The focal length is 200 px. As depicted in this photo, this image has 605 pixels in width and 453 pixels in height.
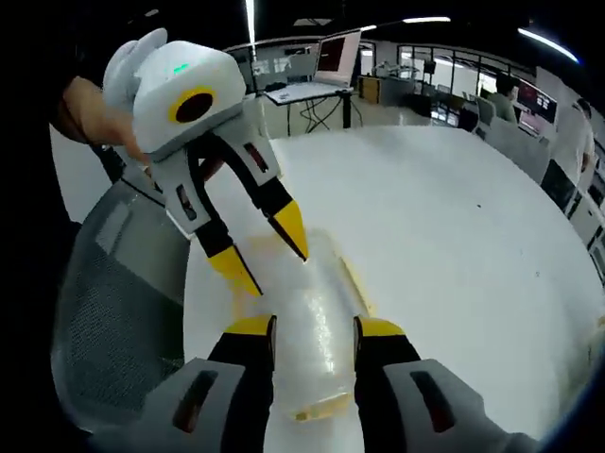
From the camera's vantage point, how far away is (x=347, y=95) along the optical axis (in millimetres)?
553

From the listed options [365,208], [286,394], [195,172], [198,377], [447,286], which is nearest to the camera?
[198,377]

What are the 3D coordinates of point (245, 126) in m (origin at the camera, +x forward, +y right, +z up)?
(0.131, -0.048, 0.077)

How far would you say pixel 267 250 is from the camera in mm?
298

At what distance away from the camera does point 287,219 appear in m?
0.150

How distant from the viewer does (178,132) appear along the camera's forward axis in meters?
0.088

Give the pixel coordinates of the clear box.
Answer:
(317, 326)

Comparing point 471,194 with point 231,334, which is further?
point 471,194

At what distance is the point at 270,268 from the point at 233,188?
24.4cm

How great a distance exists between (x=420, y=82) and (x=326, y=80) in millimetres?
4825

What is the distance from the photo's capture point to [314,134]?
0.626 meters

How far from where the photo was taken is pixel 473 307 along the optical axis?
0.195 m

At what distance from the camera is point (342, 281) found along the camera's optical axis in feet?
0.828

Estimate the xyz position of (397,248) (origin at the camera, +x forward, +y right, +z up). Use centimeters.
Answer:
(28.1, 13.2, -2.9)

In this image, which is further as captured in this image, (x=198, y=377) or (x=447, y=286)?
(x=447, y=286)

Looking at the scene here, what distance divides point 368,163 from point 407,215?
0.192 m

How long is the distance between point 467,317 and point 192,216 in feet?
1.072

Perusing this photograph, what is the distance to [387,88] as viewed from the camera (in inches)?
140.57
